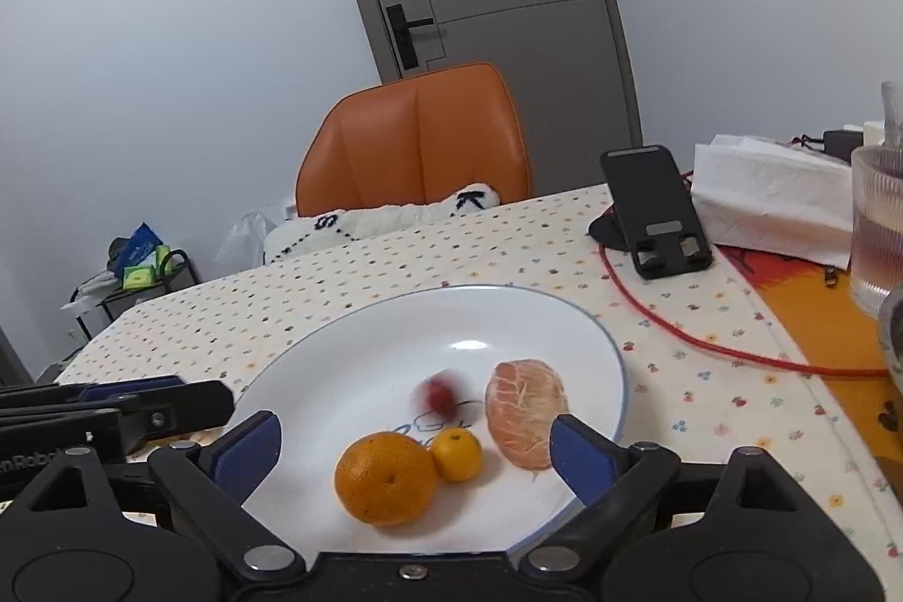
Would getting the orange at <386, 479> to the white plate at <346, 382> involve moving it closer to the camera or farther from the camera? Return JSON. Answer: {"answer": "farther"}
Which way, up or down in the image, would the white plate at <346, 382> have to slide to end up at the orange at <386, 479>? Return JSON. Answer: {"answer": "down"}
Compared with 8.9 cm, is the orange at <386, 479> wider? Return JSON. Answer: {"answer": false}
